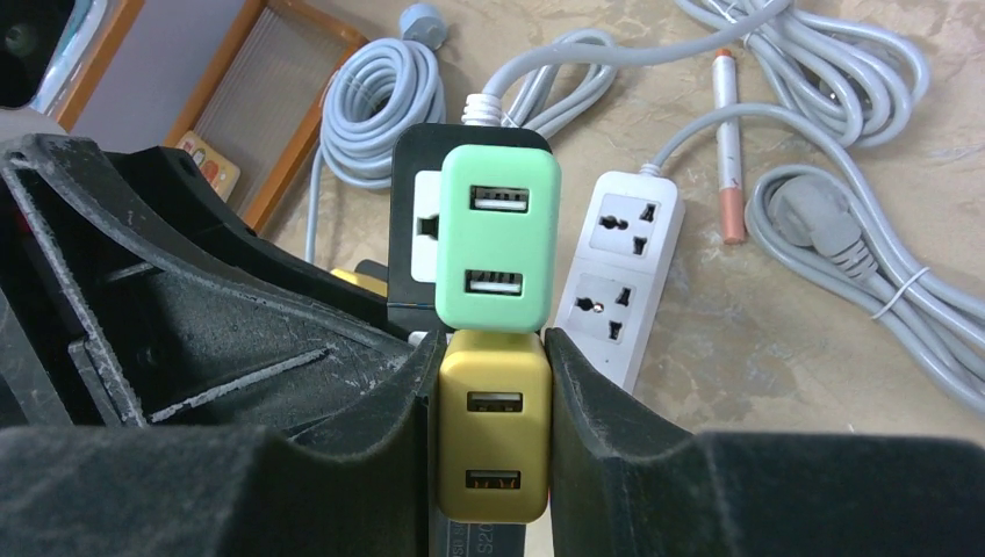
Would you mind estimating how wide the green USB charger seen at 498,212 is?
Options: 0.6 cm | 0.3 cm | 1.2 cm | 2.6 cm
2.6 cm
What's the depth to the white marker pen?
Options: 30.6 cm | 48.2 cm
30.6 cm
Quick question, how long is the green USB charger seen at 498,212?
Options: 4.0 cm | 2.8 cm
4.0 cm
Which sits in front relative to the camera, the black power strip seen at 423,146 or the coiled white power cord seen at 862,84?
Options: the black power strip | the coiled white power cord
the black power strip
